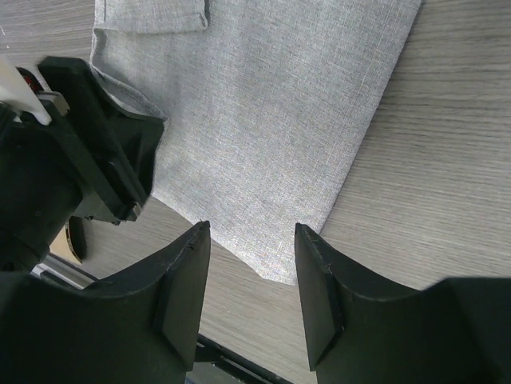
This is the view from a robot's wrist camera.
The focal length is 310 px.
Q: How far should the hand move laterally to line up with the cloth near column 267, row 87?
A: Right: 0.4 in
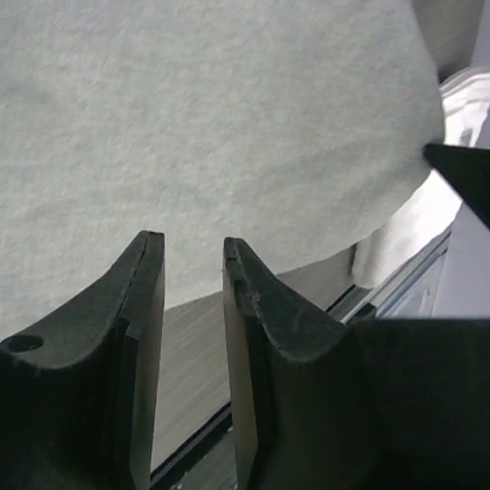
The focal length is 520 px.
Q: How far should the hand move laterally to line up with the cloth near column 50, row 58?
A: Left: 2.3 in
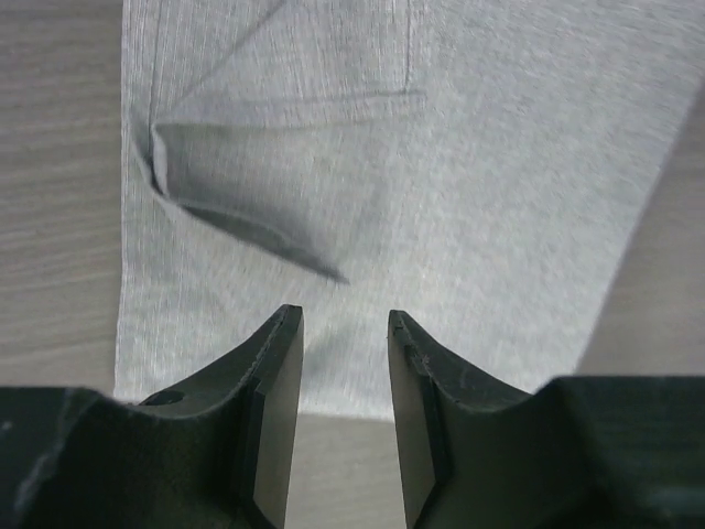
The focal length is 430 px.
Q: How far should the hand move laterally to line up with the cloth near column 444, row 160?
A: Right: 1.9 in
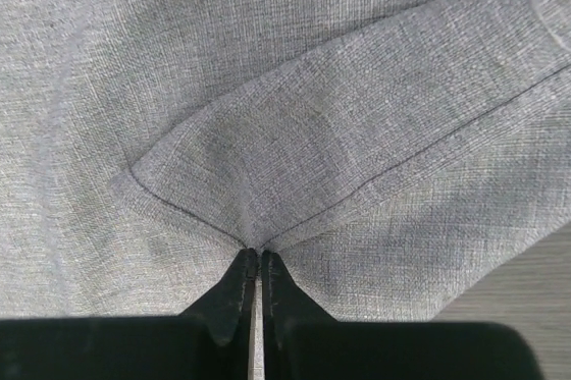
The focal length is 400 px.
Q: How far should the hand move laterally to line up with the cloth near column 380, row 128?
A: Right: 1.5 in
